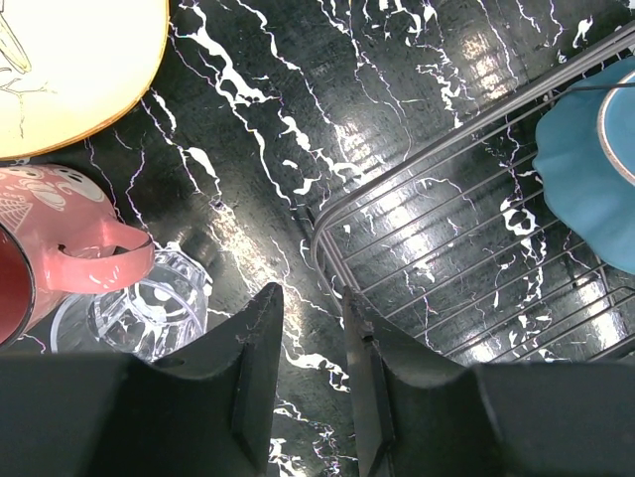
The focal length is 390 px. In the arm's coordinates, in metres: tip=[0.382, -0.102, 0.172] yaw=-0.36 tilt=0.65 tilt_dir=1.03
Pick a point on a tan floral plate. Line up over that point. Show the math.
Tan floral plate: at (69, 71)
Where the gripper would land: (287, 219)
Gap right in the picture ≈ -0.141 m
Gap up in the picture ≈ 0.101 m
Picture right, in the arm's axes = (cos(yaw), sin(yaw)) = (cos(-0.36), sin(-0.36)) = (0.936, -0.352)
Picture up, in the arm's axes = (-sin(yaw), cos(yaw)) = (0.352, 0.936)
Move = gap right × picture right + gap up × picture up = -0.141 × (0.936, -0.352) + 0.101 × (0.352, 0.936) = (-0.096, 0.144) m
Target = tip + move = (0.382, -0.102) + (-0.096, 0.144) = (0.286, 0.042) m
Distance to move = √((-0.096)² + 0.144²) = 0.173 m
Lined up to begin with (within 0.02 m)? 0.173 ≥ 0.02, so no
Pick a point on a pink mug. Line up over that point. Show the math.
Pink mug: at (50, 248)
Where the gripper would land: (287, 219)
Gap right in the picture ≈ -0.122 m
Gap up in the picture ≈ 0.005 m (measured in the arm's xy plane; from this camera angle, the point appears below the landing spot)
Picture right, in the arm's axes = (cos(yaw), sin(yaw)) = (cos(-0.36), sin(-0.36)) = (0.936, -0.352)
Picture up, in the arm's axes = (-sin(yaw), cos(yaw)) = (0.352, 0.936)
Move = gap right × picture right + gap up × picture up = -0.122 × (0.936, -0.352) + 0.005 × (0.352, 0.936) = (-0.112, 0.048) m
Target = tip + move = (0.382, -0.102) + (-0.112, 0.048) = (0.270, -0.054) m
Distance to move = √((-0.112)² + 0.048²) = 0.122 m
Lined up to begin with (within 0.02 m)? 0.122 ≥ 0.02, so no
